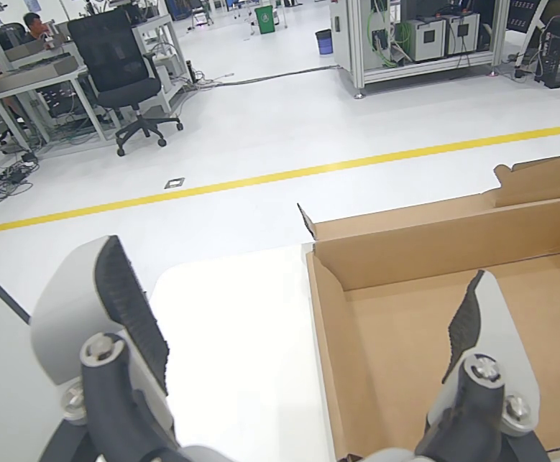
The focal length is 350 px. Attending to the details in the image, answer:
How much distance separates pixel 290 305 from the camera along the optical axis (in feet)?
1.349

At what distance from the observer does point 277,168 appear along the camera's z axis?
2.252 meters

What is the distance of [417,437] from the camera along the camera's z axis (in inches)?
10.05

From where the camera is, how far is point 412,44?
2.784 meters

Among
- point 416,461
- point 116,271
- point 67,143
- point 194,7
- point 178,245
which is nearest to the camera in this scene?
point 416,461

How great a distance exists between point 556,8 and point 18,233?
4208 mm

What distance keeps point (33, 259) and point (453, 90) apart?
314.6 cm

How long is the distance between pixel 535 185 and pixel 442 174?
150.6 centimetres

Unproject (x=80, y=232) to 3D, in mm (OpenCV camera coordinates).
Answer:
(-1209, 8, 2101)

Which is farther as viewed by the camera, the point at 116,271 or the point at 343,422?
the point at 343,422

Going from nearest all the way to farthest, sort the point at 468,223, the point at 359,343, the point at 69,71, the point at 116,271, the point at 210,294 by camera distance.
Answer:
the point at 116,271 → the point at 359,343 → the point at 468,223 → the point at 210,294 → the point at 69,71

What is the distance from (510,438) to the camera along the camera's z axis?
0.237 ft

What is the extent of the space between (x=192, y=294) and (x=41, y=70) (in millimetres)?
3577

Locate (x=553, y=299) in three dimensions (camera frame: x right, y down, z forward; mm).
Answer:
(281, 70, 329)

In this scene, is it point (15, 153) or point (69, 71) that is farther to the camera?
point (15, 153)

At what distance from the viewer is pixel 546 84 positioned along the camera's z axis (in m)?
2.477

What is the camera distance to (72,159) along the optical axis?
3119 mm

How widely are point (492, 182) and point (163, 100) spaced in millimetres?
2954

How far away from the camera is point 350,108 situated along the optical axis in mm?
2791

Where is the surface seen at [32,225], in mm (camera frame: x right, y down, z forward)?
(-1647, -40, 2303)

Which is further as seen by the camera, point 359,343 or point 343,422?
point 359,343

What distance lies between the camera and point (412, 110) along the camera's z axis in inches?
99.77

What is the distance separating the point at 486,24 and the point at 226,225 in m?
2.822
